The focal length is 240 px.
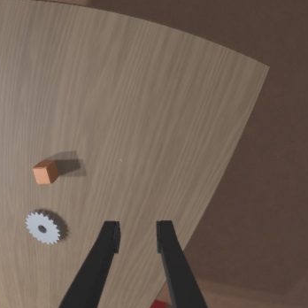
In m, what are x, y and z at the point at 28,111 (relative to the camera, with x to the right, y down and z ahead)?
(-0.143, -0.050, 0.252)

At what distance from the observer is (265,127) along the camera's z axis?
40.05 inches

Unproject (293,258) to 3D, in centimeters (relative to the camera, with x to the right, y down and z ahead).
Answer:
(89.0, 65.6, 127.6)

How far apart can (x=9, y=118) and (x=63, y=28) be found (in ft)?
0.409

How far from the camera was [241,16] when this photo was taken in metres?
0.859

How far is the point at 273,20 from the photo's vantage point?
843 millimetres

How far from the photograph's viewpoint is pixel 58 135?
25.9 cm

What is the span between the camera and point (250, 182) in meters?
1.125

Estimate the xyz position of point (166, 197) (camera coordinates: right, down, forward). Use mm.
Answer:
(14, 48, 271)

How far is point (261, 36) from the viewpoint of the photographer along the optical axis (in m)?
0.878

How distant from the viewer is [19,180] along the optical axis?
0.289 m

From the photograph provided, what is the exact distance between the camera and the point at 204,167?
0.253m

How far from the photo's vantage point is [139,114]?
0.240 m
